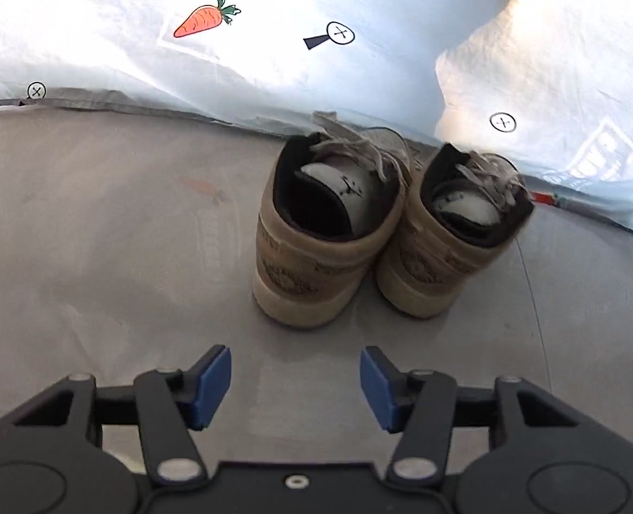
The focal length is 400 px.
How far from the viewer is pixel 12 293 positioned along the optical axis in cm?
23.7

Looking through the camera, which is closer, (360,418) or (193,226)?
(360,418)

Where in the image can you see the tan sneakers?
(378,231)

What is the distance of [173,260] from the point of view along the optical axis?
285mm

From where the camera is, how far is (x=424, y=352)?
0.918 feet

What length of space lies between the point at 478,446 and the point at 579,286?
0.747 feet

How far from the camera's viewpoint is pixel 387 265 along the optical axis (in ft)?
0.942

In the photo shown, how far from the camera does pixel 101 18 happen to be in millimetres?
322

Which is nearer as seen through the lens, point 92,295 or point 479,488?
point 479,488

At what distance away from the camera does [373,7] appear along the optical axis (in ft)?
0.991

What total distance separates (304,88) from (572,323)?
34.5 cm

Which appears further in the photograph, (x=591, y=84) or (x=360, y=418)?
(x=591, y=84)

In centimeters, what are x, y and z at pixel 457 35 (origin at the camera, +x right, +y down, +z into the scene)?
(12.7, -19.4, 30.5)

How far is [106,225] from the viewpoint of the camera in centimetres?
29.1

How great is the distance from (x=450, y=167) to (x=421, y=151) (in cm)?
13.7

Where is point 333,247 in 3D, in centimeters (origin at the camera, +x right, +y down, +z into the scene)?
(0.9, -0.5, 22.0)

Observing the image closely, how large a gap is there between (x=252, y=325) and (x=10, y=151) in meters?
0.317

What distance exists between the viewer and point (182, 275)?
0.279 metres
